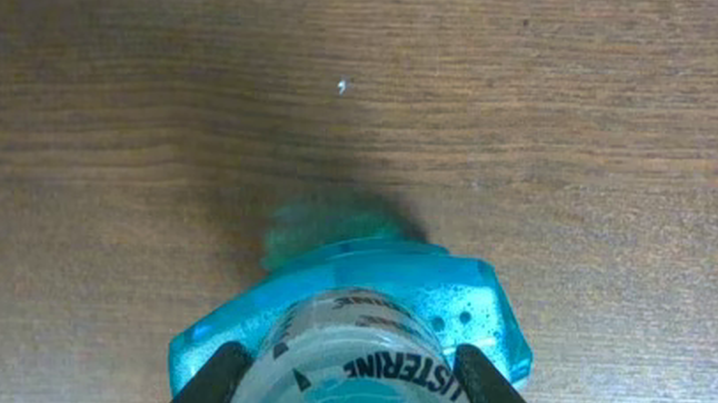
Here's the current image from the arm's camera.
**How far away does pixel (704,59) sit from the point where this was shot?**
The camera is 23.8 cm from pixel (704,59).

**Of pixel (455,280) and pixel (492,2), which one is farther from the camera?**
Pixel (492,2) sits farther back.

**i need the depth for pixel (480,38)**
About 24.1 cm.

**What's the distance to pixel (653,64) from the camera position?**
The depth is 23.9 cm.

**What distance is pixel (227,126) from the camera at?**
About 24.4 cm from the camera.

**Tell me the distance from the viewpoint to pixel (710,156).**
Roughly 23.8 cm.

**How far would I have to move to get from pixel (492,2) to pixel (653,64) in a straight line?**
Close to 7.2 cm.

